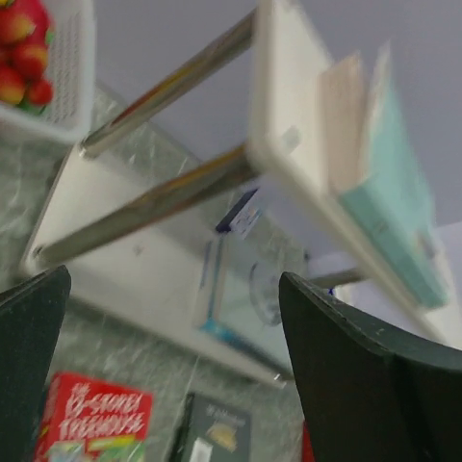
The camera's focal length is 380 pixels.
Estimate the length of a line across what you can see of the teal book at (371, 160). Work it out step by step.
Actual size ≈ 19.7 cm
Edge pixels: (342, 62), (412, 294)
Size in pixels = √((412 - 342)² + (294 - 62)²) = 242 px
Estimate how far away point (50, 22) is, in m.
0.470
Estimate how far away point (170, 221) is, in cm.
55.5
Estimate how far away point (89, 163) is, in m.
0.471
